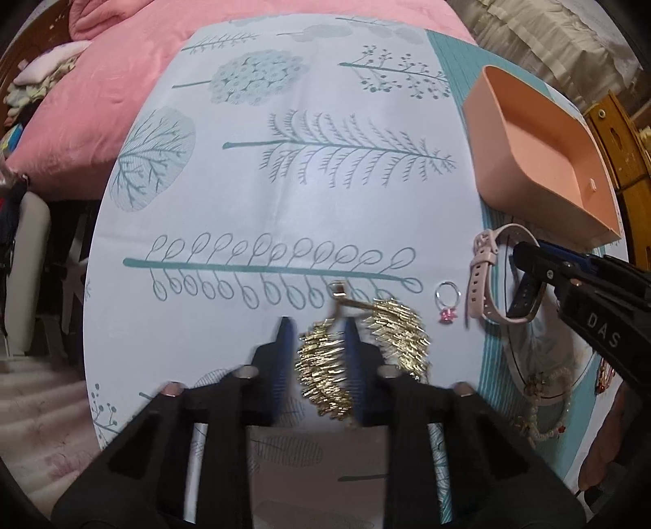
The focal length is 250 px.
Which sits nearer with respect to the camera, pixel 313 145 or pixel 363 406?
pixel 363 406

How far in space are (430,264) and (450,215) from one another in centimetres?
3.6

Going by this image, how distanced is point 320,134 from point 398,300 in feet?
0.379

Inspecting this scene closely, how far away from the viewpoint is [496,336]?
12.6 centimetres

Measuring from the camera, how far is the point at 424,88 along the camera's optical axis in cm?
16.3

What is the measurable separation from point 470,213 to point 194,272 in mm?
179

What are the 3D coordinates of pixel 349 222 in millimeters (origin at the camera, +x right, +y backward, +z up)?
(17, -141, 19)

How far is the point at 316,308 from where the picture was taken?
0.132 meters

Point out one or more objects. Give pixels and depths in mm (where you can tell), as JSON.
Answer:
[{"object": "small ring", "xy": [446, 300]}, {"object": "leaf-shaped hair comb", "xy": [403, 335], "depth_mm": 127}]

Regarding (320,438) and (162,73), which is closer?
(320,438)

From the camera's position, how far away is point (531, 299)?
0.112 metres

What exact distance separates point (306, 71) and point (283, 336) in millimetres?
200

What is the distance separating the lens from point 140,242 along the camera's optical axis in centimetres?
14.2

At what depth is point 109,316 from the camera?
13.2 cm

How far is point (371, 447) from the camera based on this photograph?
0.379 feet

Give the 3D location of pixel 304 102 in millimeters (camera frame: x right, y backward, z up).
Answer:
(-10, -159, 114)

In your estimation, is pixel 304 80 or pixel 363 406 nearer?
pixel 363 406

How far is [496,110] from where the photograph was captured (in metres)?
0.111
